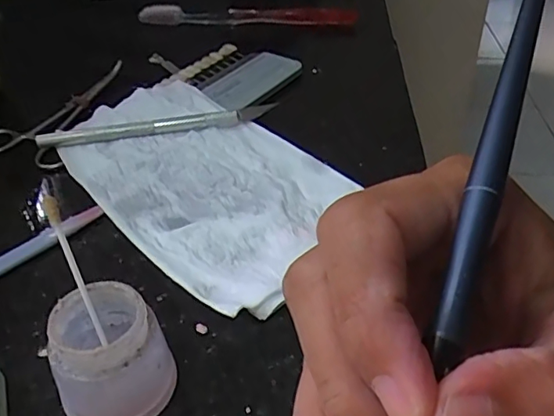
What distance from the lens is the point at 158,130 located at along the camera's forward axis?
31.5cm

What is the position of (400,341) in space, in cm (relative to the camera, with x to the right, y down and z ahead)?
(2.4, 2.6, 10.2)

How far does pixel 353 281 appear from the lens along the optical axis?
0.109 meters

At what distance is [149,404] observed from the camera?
0.604 feet

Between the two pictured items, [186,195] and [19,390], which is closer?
[19,390]

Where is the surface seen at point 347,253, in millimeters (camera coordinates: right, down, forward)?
(15, 10, 113)

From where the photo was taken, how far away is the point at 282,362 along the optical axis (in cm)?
20.3

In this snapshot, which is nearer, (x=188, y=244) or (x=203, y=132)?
(x=188, y=244)

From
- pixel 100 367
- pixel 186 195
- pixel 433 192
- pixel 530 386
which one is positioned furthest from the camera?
pixel 186 195

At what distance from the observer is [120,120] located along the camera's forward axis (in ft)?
1.042

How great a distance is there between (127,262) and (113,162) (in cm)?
7.3

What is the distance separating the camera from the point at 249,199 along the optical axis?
279 millimetres

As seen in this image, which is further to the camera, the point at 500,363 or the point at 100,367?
the point at 100,367

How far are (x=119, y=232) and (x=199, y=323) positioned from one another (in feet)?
0.235

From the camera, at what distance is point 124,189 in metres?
0.283

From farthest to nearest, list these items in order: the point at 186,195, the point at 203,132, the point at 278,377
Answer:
1. the point at 203,132
2. the point at 186,195
3. the point at 278,377

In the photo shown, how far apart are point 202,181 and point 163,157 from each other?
0.029 m

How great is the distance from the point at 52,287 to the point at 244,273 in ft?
0.276

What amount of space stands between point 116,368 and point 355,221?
99mm

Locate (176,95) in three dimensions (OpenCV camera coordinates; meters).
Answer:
(-0.064, -0.072, 0.343)

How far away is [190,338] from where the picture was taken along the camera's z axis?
0.703 ft

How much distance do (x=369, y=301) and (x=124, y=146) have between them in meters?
0.237

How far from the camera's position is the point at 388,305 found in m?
0.105
